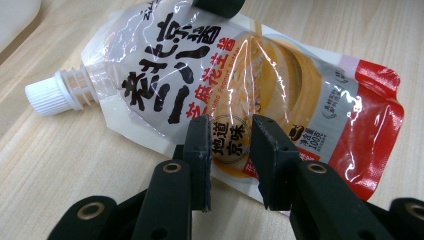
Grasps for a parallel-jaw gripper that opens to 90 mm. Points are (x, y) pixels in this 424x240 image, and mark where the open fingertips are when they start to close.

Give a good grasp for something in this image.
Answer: [[50, 67], [91, 116]]

